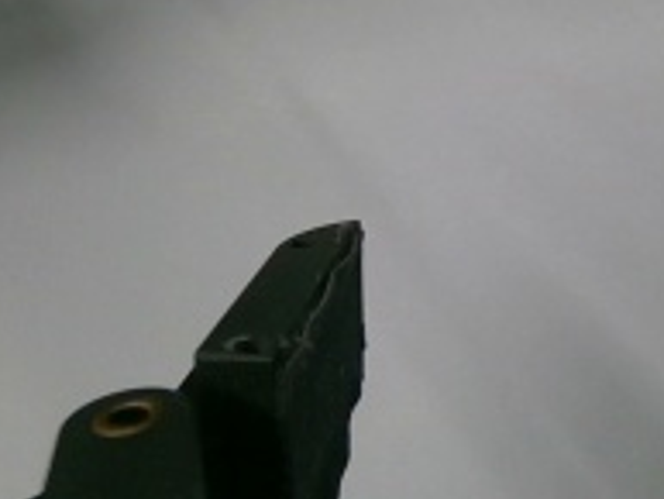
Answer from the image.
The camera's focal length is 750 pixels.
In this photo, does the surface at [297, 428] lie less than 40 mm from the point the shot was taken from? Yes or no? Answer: No.
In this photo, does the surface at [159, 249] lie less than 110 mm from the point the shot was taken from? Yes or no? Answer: No.
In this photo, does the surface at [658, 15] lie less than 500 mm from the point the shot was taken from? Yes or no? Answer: Yes.
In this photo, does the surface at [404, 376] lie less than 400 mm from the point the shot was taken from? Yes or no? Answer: Yes.
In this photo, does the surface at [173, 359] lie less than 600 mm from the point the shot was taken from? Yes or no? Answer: Yes.
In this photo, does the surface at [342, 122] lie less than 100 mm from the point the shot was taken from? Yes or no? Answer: No.
